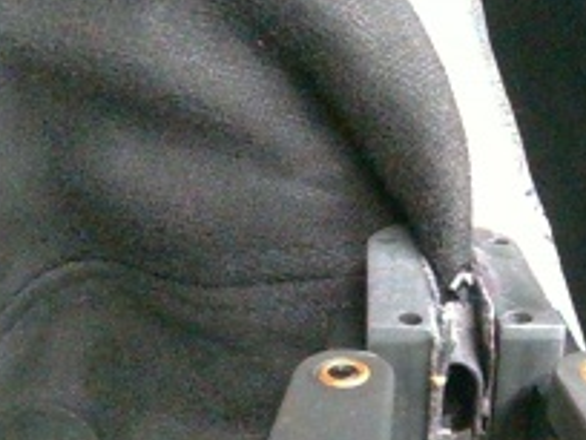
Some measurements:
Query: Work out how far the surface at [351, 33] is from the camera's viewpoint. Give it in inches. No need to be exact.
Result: Roughly 4 inches from the viewpoint.
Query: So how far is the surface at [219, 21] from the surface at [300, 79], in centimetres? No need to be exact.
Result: About 2 centimetres.
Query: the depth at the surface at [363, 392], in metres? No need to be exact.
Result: Looks like 0.07 metres.
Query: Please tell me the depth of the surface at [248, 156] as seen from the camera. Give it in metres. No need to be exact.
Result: Around 0.13 metres.
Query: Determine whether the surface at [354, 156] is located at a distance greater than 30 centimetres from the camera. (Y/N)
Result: N.
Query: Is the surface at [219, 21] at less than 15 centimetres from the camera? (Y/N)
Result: Y.
